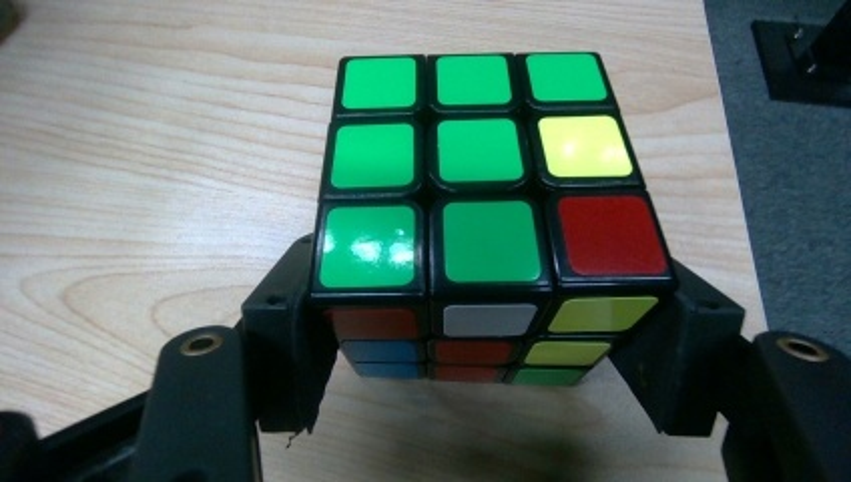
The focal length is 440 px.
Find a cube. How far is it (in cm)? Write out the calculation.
Position in the image: (492, 268)
Edges: (318, 218), (655, 218)
Size in pixels = 655 - 318 = 337 px
Real size ≈ 5.2 cm
Depth = focal length * real size / size in pixels = 440 * 5.2 / 337 = 6.8 cm
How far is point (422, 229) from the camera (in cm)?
6.7
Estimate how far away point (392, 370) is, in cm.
10.4
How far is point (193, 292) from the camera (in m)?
0.13
